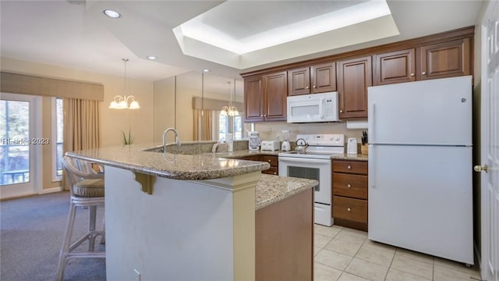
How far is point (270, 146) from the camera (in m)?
3.98
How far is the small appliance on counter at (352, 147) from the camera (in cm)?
332.4
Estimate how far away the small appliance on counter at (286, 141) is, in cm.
404.9
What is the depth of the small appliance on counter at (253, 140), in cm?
412.5
